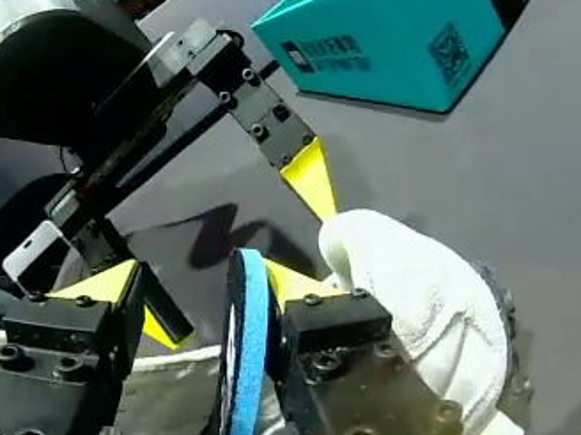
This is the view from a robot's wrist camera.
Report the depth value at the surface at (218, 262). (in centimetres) 38.8 centimetres.
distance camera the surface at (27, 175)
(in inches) 79.3 inches.
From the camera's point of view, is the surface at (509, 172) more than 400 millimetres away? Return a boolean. False
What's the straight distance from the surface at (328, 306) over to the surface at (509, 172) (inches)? 7.9 inches.
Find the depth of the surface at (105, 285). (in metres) 0.098 metres.
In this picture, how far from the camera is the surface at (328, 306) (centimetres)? 9.1 centimetres.
